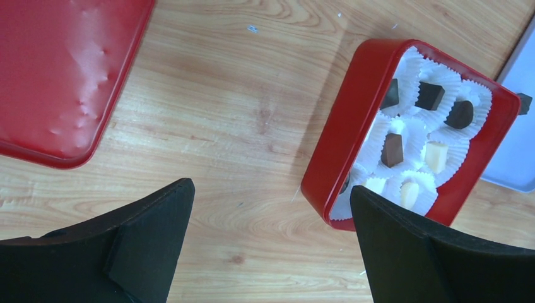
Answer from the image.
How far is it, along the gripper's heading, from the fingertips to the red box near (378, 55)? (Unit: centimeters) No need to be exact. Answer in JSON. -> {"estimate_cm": 14}
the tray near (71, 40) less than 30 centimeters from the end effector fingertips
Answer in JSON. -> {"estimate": true}
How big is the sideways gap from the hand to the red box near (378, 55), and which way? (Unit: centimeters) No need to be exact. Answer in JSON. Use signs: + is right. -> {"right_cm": 9}
